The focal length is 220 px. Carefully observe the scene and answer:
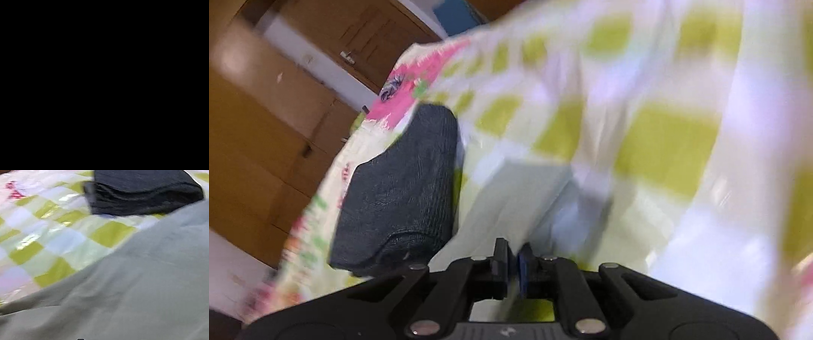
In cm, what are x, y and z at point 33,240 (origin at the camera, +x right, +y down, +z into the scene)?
(-13.2, -3.1, 39.5)

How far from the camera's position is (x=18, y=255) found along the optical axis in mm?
369

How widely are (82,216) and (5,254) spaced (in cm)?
16.4

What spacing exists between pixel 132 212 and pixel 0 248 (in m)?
0.264

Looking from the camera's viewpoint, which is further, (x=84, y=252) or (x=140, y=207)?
(x=140, y=207)

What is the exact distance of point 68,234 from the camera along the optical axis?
0.373 meters

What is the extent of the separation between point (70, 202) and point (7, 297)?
0.938 feet

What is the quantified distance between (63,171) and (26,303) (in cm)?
62.5

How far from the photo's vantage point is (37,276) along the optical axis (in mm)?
310

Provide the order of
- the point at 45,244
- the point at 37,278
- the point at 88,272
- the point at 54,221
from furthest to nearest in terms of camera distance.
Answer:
the point at 54,221 > the point at 45,244 > the point at 37,278 > the point at 88,272

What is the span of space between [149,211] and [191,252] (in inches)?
6.11

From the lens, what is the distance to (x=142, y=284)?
236 millimetres

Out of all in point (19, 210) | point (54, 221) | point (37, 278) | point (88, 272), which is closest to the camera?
point (88, 272)

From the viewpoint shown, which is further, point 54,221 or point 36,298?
point 54,221

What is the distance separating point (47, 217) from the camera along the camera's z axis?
0.461m

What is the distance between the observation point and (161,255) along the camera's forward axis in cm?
26.4

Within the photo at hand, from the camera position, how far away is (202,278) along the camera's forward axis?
21.5 centimetres

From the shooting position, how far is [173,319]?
7.40 inches

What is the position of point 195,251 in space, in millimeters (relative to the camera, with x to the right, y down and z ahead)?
(110, -7, 248)

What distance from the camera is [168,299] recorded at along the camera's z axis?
20.8 centimetres

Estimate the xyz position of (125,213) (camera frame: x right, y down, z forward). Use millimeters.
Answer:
(38, -76, 393)

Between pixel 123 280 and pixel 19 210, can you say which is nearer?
pixel 123 280

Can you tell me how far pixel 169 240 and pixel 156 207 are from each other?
0.124m
